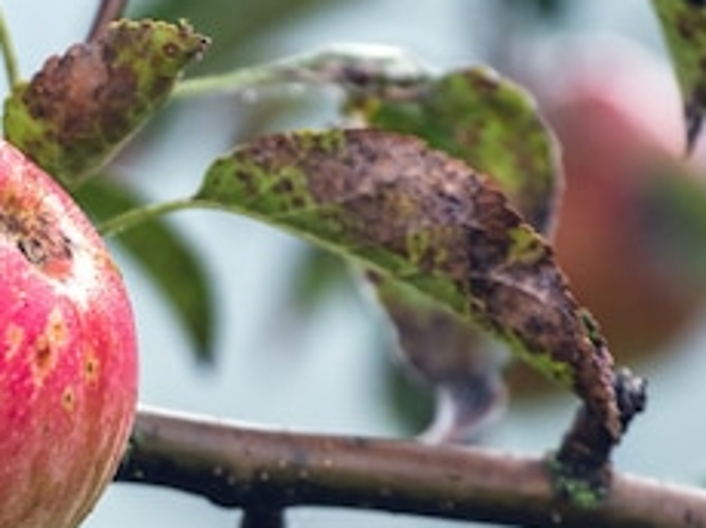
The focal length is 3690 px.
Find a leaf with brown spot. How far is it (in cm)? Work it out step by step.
Location: (425, 240)
Endpoints: (253, 139), (612, 357)
Size in the image = sqrt((612 - 253)**2 + (357 - 139)**2) = 420 px
True size ~ 6.4 cm
Distance = focal length * true size / size in the image = 3690 * 6.4 / 420 = 56.2 cm
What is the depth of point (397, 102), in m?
0.662
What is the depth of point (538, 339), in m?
0.557
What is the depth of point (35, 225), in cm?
51.8
